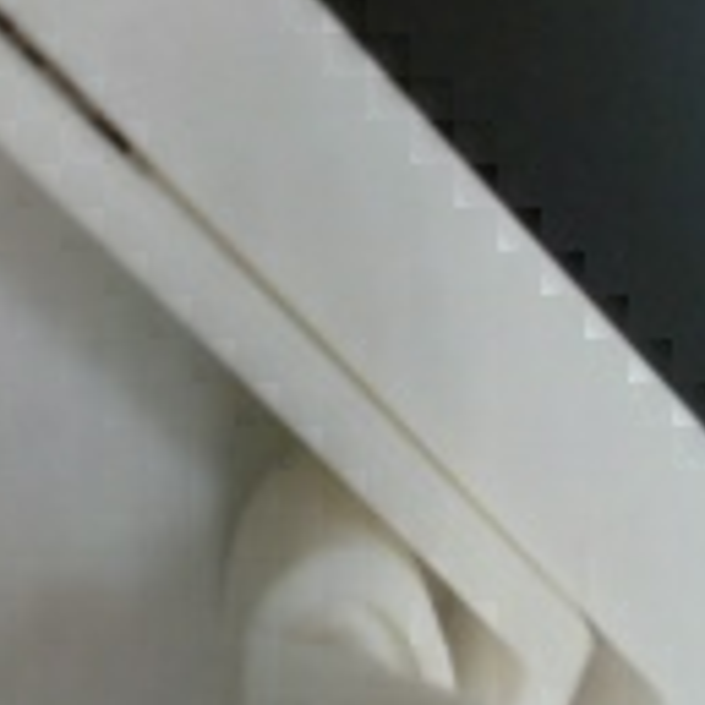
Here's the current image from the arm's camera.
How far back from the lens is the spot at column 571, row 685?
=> 12.1 cm
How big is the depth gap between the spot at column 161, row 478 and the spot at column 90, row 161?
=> 3.4 cm
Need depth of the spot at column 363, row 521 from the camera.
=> 12.6 cm
